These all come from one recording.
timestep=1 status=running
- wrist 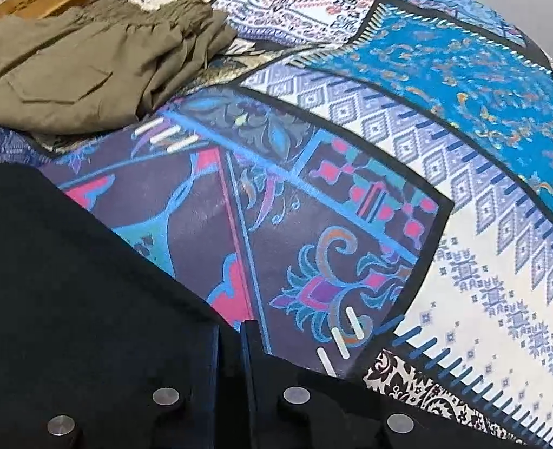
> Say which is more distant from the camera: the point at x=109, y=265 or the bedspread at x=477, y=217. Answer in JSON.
{"estimate": "bedspread at x=477, y=217"}
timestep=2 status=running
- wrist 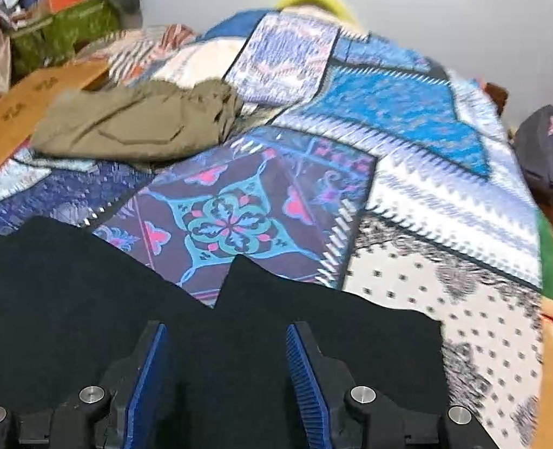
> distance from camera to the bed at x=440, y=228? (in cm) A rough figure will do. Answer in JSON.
{"estimate_cm": 31}
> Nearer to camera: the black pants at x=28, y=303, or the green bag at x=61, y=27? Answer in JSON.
{"estimate": "black pants"}
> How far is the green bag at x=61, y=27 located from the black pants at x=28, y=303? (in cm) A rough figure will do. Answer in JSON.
{"estimate_cm": 156}
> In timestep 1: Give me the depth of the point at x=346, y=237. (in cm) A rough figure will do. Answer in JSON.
{"estimate_cm": 14}
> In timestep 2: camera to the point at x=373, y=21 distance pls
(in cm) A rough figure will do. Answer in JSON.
{"estimate_cm": 125}
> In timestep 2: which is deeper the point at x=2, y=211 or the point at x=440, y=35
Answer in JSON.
{"estimate": "point at x=440, y=35"}
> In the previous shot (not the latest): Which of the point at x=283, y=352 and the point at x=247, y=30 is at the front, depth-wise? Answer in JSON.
{"estimate": "point at x=283, y=352"}
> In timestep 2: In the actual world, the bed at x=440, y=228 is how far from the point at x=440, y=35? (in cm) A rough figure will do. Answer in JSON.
{"estimate_cm": 135}
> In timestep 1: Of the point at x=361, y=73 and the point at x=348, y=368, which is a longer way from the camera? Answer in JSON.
{"estimate": "point at x=361, y=73"}
